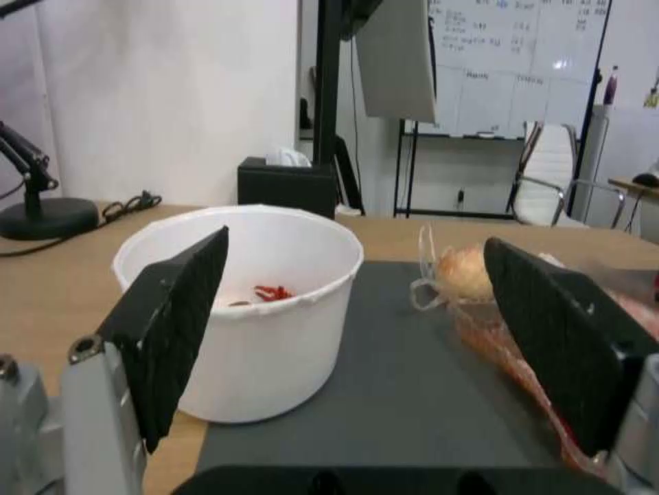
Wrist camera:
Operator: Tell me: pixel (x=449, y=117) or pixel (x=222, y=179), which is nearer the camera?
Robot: pixel (x=222, y=179)
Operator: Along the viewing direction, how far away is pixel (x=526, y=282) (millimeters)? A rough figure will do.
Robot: 99 mm
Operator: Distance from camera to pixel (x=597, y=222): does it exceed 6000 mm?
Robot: no
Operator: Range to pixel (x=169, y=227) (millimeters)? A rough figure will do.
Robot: 369 mm
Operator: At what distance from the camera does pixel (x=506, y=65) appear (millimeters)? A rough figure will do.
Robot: 2790 mm
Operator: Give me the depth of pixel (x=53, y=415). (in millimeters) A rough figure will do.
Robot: 71 mm
